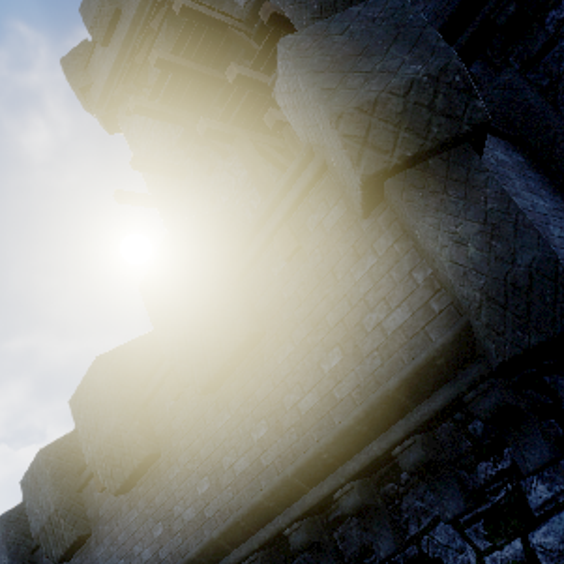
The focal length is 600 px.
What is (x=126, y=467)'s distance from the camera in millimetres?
8902

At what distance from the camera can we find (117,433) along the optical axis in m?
8.81

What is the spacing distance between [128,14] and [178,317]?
50.1 feet

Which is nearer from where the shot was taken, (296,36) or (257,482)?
(296,36)

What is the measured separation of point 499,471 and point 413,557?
4.72 feet

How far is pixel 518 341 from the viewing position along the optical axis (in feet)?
15.9

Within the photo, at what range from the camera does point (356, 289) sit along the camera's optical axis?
611cm

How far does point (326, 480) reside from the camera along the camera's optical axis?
6.39 metres

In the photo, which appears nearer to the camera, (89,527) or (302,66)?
(302,66)

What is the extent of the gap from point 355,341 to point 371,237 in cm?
107

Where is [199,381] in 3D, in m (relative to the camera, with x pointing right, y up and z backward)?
(-1.05, -1.28, -7.58)

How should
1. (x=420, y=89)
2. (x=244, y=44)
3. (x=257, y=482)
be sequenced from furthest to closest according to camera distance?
(x=244, y=44) > (x=257, y=482) > (x=420, y=89)

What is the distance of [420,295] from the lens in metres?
5.53

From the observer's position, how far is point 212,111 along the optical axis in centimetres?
1627

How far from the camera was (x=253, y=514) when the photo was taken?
282 inches

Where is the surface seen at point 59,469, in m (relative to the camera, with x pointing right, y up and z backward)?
(-4.10, -3.48, -10.88)

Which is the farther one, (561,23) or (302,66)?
(561,23)

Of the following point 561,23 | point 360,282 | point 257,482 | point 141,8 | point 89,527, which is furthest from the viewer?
point 141,8

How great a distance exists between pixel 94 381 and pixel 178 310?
8.67 ft

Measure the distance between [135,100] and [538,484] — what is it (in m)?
13.4

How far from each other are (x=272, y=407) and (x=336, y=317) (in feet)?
4.82

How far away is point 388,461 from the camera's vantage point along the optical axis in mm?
6188

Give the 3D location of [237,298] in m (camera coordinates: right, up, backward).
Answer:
(-0.53, -0.22, -7.22)
